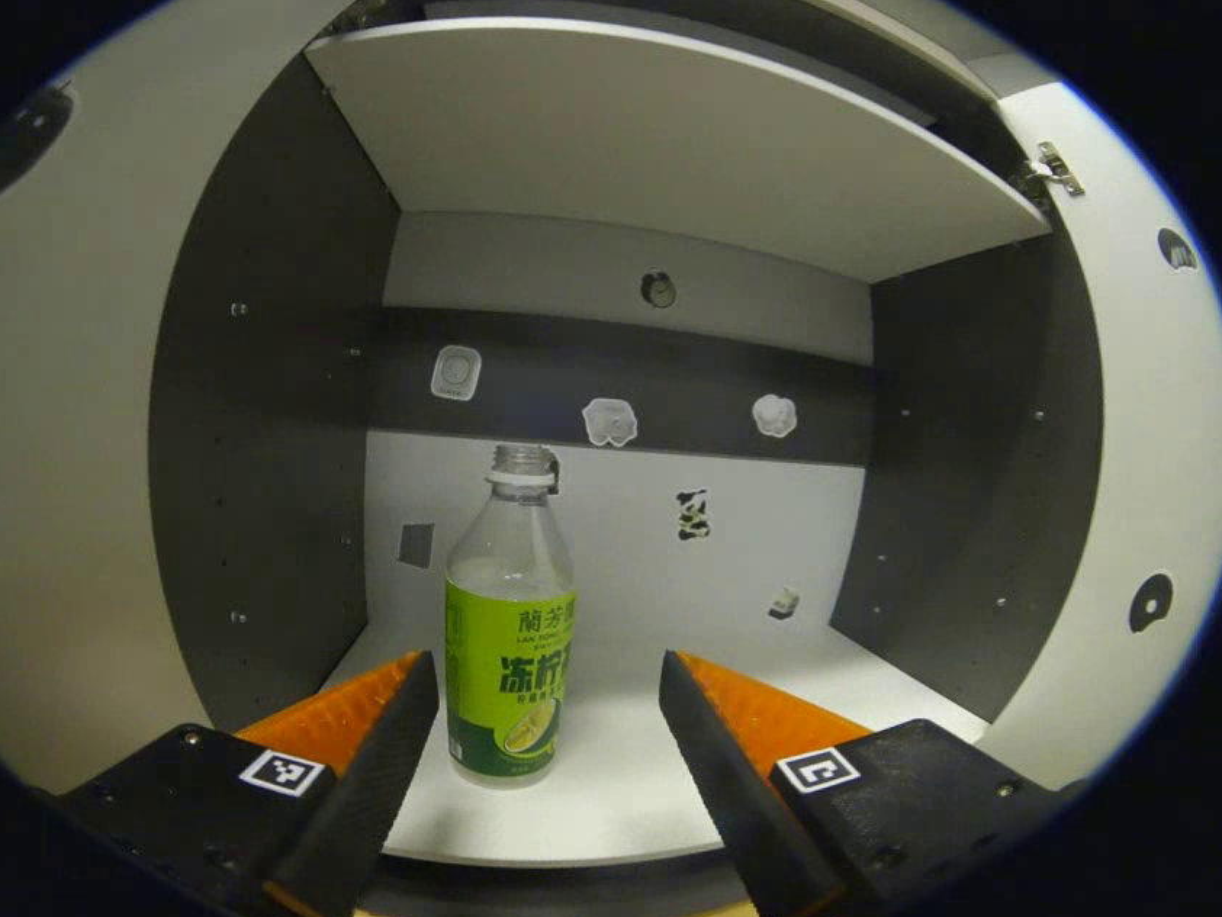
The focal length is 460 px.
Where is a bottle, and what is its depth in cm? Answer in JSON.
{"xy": [510, 560], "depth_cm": 19.9}
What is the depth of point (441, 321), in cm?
34.4
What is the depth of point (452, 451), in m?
0.357
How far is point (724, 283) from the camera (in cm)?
35.6
